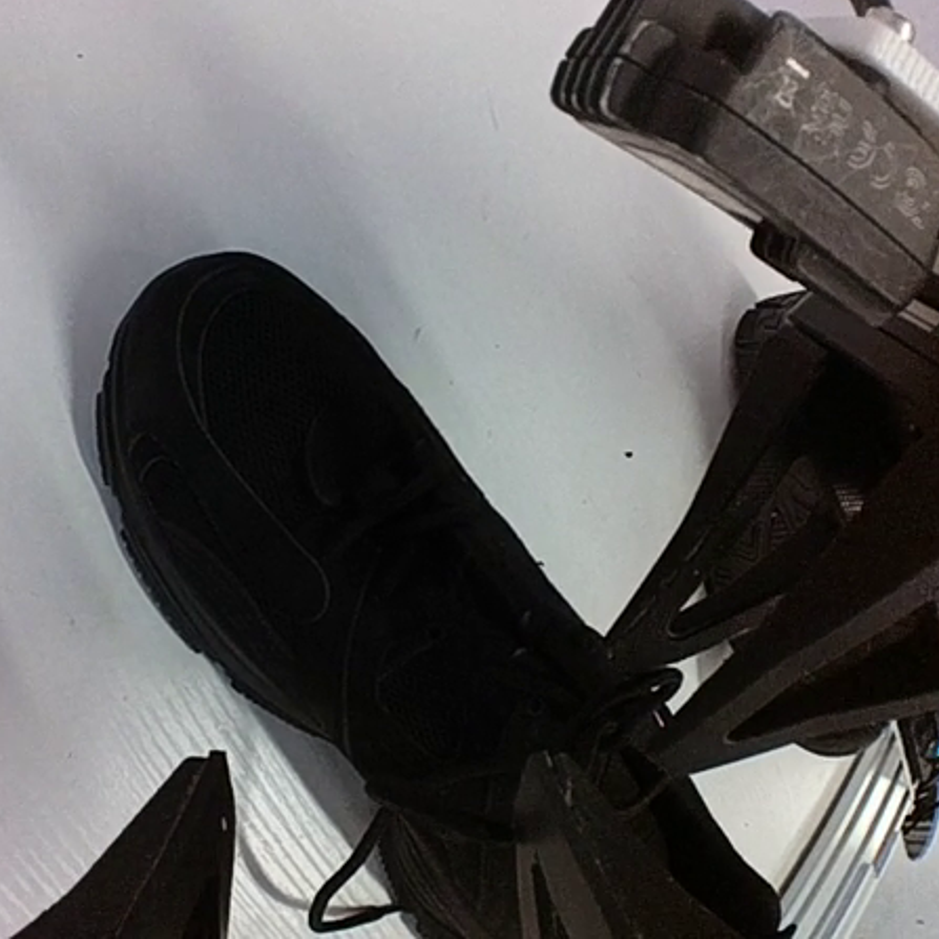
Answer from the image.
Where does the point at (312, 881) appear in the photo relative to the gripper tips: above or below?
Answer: The point at (312, 881) appears below the gripper tips in the photo.
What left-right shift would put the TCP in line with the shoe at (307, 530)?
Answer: About 2cm to the left.
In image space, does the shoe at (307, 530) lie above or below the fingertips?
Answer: In the picture, the shoe at (307, 530) is above the fingertips.
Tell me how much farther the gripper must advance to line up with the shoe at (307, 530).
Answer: About 8cm, forward only.
